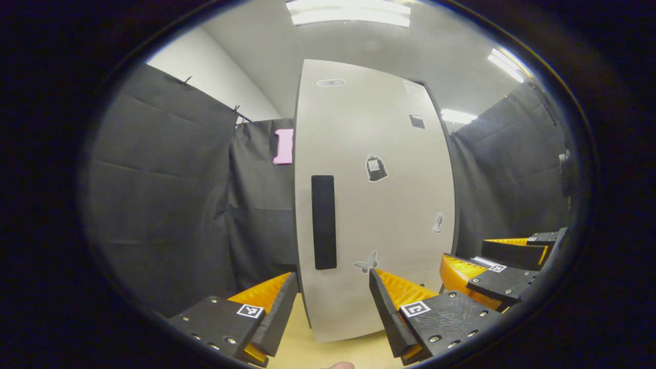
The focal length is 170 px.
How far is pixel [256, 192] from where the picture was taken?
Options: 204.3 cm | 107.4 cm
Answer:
107.4 cm
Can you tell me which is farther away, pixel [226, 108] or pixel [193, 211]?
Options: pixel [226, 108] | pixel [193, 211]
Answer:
pixel [226, 108]
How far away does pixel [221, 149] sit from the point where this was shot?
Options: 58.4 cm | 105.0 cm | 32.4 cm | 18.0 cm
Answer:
105.0 cm
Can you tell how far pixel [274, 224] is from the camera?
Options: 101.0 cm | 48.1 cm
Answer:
101.0 cm
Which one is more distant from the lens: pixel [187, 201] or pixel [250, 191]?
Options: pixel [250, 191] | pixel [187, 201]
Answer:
pixel [250, 191]
